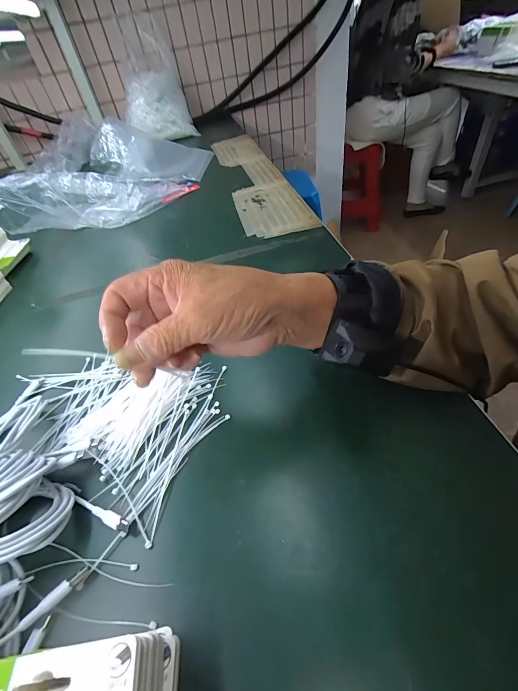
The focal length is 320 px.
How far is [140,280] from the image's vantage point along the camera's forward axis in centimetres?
22.8

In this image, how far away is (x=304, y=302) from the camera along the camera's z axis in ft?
0.775

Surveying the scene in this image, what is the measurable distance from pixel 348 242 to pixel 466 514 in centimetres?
187.3

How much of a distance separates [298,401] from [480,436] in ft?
0.531

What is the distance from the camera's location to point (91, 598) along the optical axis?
231 millimetres

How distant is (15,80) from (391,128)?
4.777 feet

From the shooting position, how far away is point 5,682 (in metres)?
0.168

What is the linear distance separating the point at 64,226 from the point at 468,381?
0.741m

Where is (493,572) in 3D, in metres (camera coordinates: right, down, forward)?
(0.157, 0.152, 0.215)

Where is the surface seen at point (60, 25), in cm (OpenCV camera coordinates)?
(-55.4, -89.1, 88.5)

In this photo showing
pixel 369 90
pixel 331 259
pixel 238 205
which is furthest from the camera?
pixel 369 90

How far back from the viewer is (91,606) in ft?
0.748

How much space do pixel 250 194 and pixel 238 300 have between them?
0.555 metres

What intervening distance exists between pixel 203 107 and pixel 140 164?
0.532 meters

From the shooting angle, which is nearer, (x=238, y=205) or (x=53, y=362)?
(x=53, y=362)

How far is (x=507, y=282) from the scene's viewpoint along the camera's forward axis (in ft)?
0.892

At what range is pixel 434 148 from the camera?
63.57 inches

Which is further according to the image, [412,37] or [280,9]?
[412,37]

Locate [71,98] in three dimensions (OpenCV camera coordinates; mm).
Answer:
(-620, -813, 1048)

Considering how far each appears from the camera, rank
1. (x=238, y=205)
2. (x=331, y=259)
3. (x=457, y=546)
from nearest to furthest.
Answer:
(x=457, y=546) < (x=331, y=259) < (x=238, y=205)

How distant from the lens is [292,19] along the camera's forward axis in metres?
1.050

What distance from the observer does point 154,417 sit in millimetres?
324

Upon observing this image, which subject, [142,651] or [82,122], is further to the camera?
[82,122]
